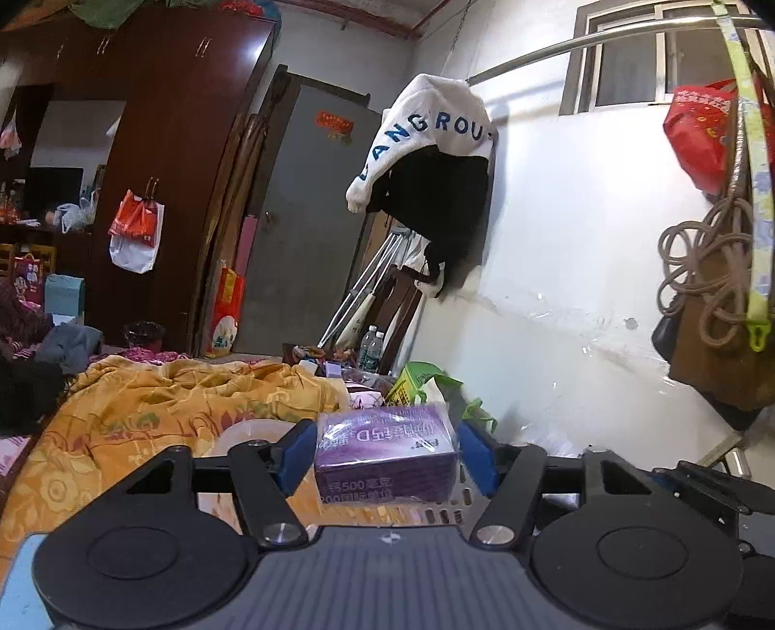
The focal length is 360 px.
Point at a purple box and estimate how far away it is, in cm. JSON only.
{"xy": [385, 451], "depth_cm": 12.8}
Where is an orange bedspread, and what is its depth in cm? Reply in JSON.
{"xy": [160, 407], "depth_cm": 80.4}
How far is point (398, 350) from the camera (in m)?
1.613
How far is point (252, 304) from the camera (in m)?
2.408
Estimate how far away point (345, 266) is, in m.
2.580
